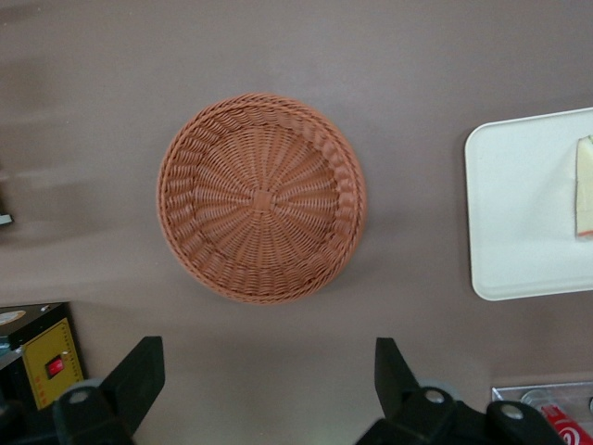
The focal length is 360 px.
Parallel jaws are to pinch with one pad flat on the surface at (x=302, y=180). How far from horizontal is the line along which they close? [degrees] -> 89°
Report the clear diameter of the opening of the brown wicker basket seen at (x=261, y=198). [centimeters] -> 27.4 cm
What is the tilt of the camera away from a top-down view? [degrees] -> 12°
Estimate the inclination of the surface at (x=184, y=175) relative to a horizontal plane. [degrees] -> 58°
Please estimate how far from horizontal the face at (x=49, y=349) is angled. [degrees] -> 88°
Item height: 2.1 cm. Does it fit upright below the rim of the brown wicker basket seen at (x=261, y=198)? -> Yes
